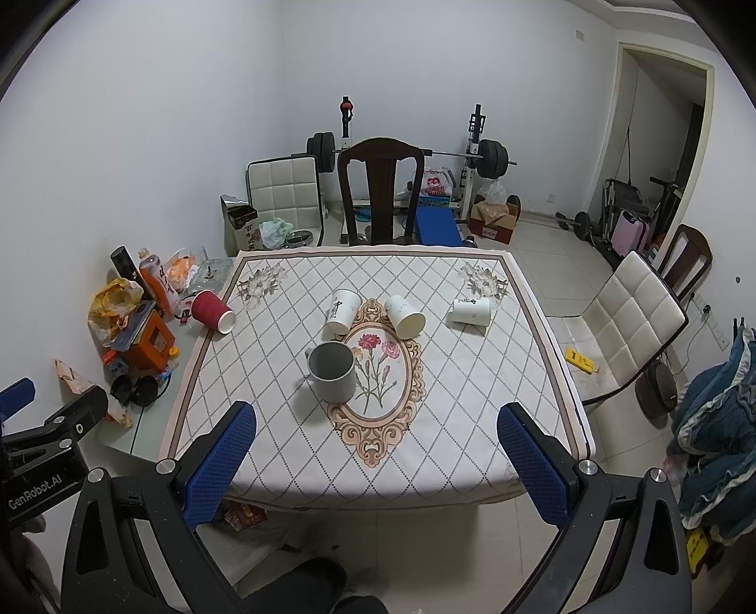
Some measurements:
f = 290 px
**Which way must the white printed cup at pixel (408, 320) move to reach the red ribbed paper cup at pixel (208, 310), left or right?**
left

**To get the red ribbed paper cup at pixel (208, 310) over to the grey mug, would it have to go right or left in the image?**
right

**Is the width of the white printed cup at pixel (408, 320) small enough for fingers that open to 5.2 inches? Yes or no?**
yes

